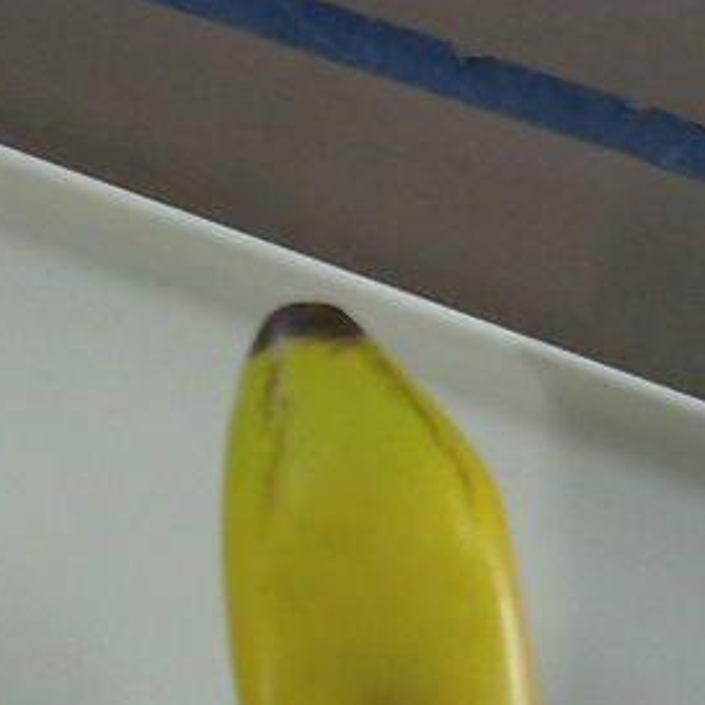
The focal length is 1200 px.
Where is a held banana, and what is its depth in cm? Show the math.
Pixel: (386, 662)
Edge pixels: (234, 652), (520, 612)
Span in pixels = √((520 − 234)² + (652 − 612)²) = 289 px
Physical span ≈ 3.4 cm
Distance from the camera = focal length × physical span ÷ span in pixels = 1200 × 3.4 ÷ 289 = 14.1 cm
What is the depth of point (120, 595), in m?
0.20
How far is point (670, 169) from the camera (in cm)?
21.6
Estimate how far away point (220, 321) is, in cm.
20.6
